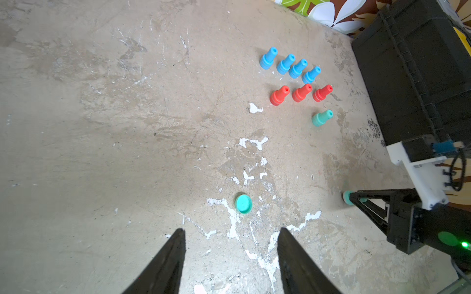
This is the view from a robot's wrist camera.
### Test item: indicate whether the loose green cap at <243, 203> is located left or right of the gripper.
My answer: right.

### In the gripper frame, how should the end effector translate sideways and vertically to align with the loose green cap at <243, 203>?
It's 1.6 centimetres right and 10.2 centimetres down in the gripper's frame.

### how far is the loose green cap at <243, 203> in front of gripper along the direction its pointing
About 12.5 centimetres, forward only.

